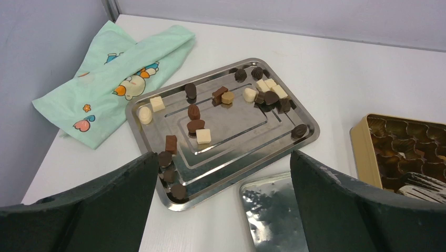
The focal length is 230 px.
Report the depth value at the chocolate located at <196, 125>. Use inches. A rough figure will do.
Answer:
Approximately 18 in.
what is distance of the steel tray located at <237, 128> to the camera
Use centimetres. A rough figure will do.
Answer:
Depth: 47 cm.
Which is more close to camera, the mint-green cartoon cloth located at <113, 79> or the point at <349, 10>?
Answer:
That's the mint-green cartoon cloth located at <113, 79>.
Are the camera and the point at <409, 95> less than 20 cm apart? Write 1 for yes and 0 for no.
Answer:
0
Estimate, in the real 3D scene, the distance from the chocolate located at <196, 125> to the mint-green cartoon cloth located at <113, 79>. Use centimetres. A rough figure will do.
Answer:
Just about 20 cm.
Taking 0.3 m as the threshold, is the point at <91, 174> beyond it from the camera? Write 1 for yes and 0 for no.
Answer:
1
